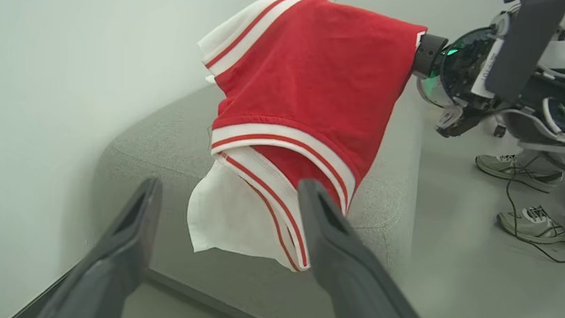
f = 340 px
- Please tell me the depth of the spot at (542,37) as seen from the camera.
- 23 cm
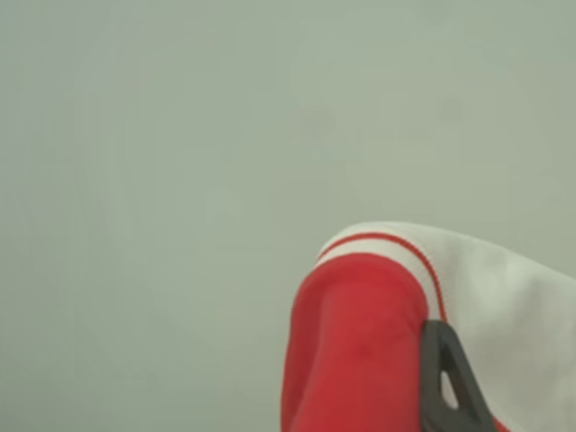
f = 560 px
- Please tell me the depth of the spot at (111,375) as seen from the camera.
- 72 cm
